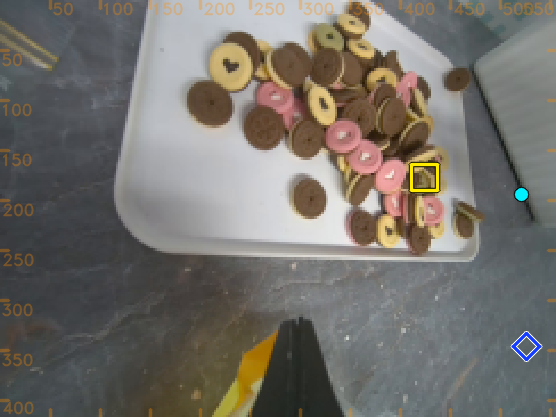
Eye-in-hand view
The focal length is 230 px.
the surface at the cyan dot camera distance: 0.40 meters
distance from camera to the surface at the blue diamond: 0.33 meters
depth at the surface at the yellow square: 0.26 meters
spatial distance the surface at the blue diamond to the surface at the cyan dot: 0.24 meters
